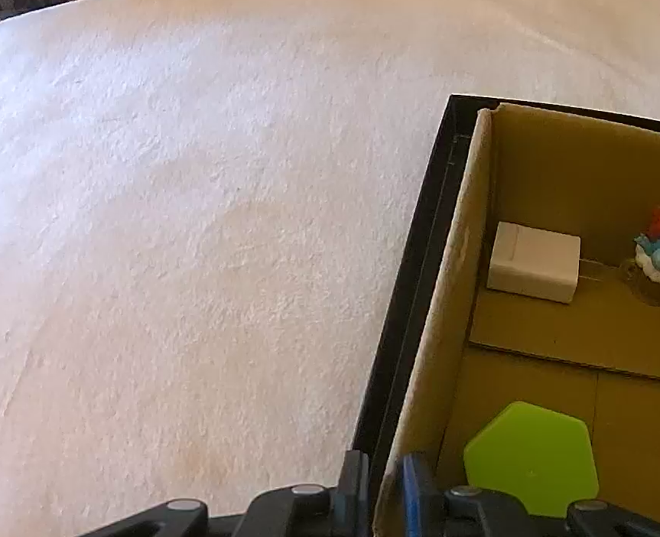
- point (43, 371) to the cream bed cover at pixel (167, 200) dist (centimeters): 14.9
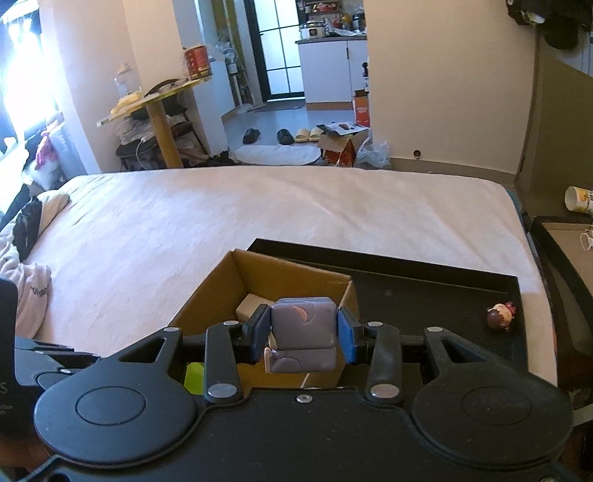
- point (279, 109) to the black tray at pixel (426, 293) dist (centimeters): 296.2
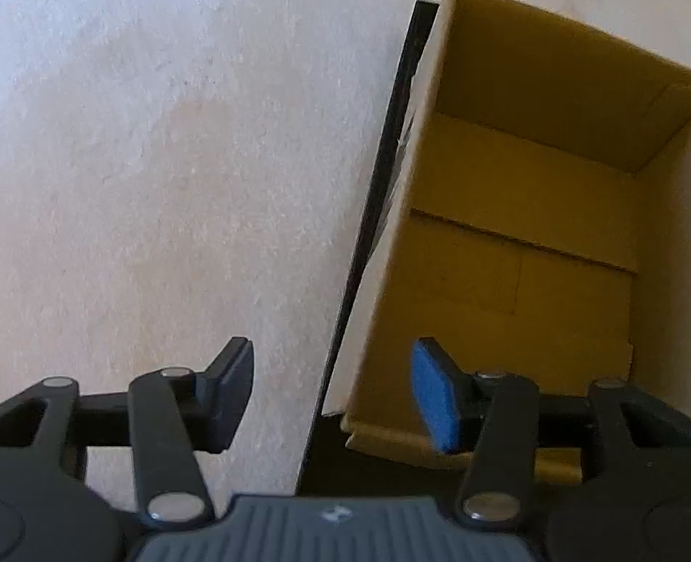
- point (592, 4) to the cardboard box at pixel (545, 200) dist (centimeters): 20.7
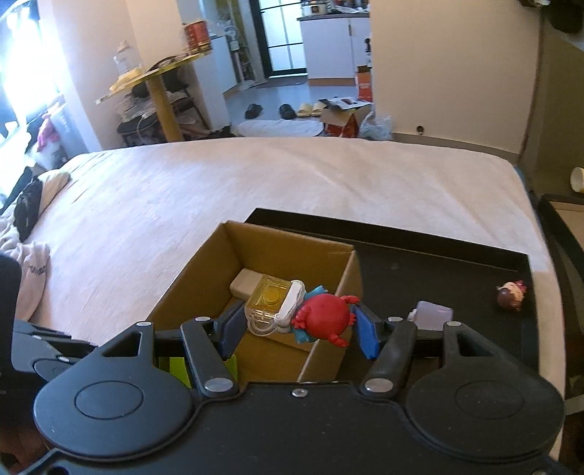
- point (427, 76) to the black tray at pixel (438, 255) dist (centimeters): 128.5
